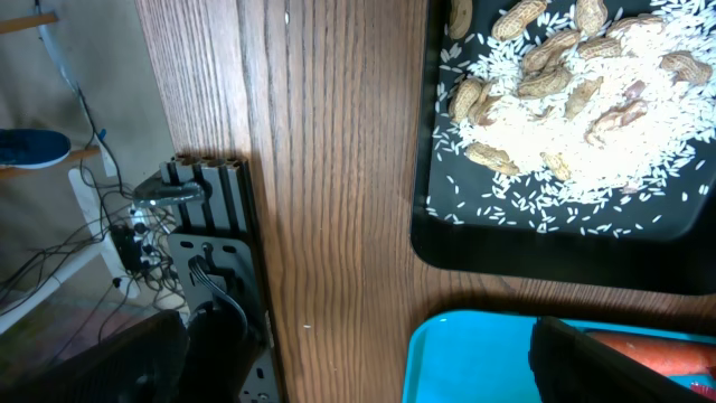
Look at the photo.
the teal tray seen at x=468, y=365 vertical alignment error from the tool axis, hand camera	200 millimetres down.
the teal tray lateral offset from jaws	97 millimetres right.
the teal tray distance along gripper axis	155 millimetres.
